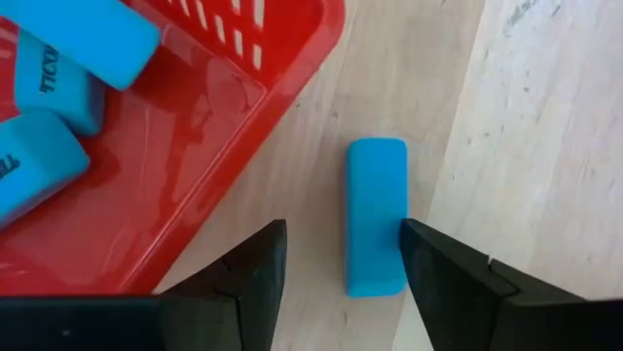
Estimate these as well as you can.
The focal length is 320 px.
Depth reading at the light-blue eraser at (56, 87) in metres? Answer in JSON.
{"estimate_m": 0.093}
Longest visible extent of the blue eraser at (377, 175) in metres? Answer in JSON.
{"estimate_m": 0.053}
Tell me the distance between the blue eraser at (377, 175) and the light-blue eraser at (56, 87). (Unit: metres) Answer in JSON.
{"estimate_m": 0.102}
I need the width of the blue eraser at (377, 175). (Unit: metres) Answer in JSON.
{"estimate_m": 0.020}
